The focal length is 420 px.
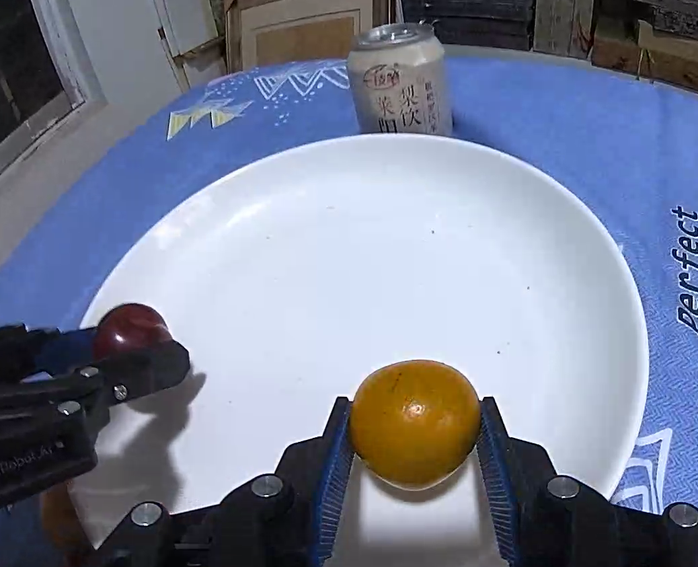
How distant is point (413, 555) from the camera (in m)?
0.108

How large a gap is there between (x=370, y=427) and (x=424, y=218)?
138 millimetres

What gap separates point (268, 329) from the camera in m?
0.194

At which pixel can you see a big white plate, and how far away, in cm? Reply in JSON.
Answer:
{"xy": [346, 249], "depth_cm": 21.7}

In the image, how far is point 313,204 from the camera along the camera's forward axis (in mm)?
243

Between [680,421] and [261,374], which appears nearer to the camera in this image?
[680,421]

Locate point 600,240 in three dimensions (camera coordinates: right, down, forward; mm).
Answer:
(102, -19, 146)

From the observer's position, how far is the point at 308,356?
17.8 cm

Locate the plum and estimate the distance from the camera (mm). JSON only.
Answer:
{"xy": [130, 330], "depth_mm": 157}

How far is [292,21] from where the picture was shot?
44.18 inches

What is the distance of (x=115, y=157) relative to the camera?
437 mm

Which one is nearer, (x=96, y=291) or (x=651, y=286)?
(x=651, y=286)

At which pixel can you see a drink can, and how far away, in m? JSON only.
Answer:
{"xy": [401, 78], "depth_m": 0.223}

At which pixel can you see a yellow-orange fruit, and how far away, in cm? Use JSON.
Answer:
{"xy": [415, 420], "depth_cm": 10.0}

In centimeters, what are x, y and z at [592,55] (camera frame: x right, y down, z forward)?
(62.7, -63.8, 85.5)

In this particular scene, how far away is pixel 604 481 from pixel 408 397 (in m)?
0.060

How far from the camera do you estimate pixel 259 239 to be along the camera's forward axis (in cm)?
23.7

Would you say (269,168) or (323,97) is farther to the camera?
(323,97)

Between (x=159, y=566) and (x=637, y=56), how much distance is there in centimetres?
123.1

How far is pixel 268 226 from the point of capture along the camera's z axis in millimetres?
241

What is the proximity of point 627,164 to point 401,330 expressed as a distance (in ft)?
0.645
